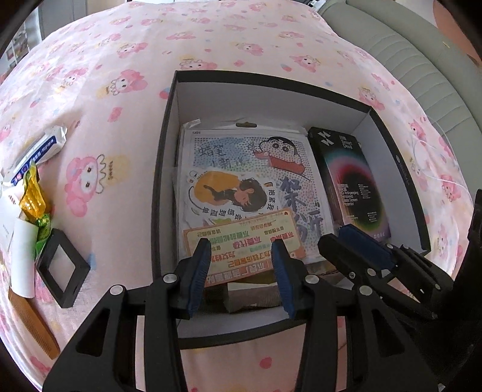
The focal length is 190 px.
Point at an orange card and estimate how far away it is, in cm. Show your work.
Position in the image: (244, 241)
Edges: (238, 220), (250, 275)
Size in pixels = sqrt((250 - 238)^2 + (275 - 220)^2) = 56 px
Physical size ≈ 5.3 cm
Distance = focal length * physical size / size in pixels = 190 * 5.3 / 56 = 18.0 cm
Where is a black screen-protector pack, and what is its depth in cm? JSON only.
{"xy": [349, 181], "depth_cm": 22.5}
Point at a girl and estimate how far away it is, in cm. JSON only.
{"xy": [229, 193], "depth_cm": 18.8}
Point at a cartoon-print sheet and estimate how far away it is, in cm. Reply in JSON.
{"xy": [241, 151], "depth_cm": 21.1}
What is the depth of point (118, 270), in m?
0.154
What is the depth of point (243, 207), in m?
0.184
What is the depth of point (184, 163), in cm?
19.4
